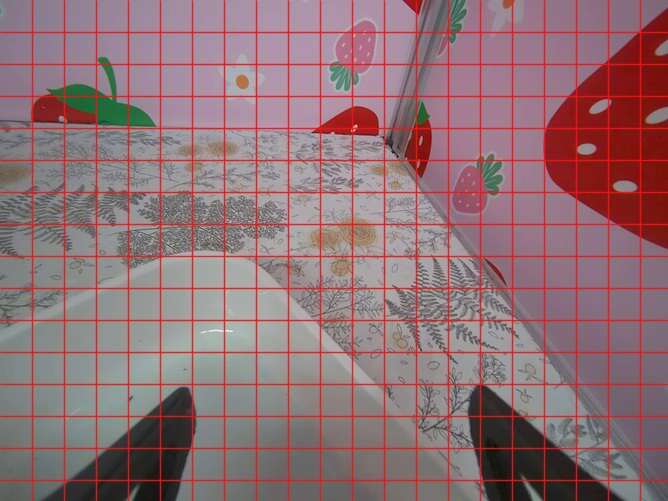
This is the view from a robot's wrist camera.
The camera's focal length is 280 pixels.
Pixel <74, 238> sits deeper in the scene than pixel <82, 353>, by 9.3cm.
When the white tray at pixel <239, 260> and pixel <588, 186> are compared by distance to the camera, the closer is the white tray at pixel <239, 260>.
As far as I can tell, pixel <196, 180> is 32.2cm from the camera.
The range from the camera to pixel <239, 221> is 28.8cm.
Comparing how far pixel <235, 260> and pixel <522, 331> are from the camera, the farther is pixel <522, 331>.
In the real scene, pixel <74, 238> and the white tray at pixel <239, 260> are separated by 18.4cm, point to point.
